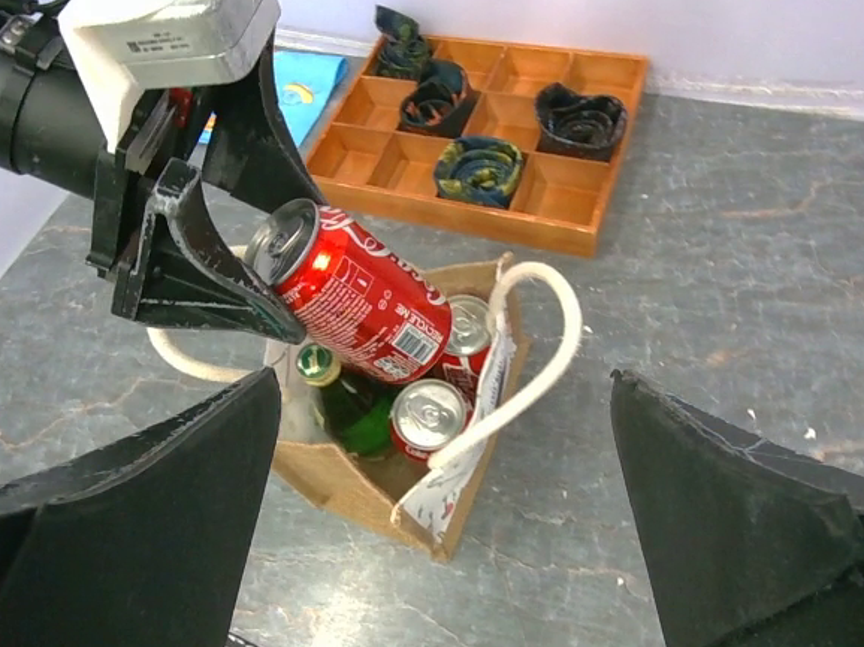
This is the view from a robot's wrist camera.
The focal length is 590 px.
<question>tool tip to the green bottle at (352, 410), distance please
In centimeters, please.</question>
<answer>29 cm.</answer>
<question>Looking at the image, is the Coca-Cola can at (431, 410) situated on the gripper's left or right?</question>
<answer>Left.</answer>
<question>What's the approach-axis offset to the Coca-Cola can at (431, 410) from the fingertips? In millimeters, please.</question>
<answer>141 mm.</answer>
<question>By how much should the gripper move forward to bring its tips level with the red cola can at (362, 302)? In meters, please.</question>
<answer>0.11 m.</answer>
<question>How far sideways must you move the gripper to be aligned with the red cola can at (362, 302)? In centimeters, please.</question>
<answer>4 cm left.</answer>
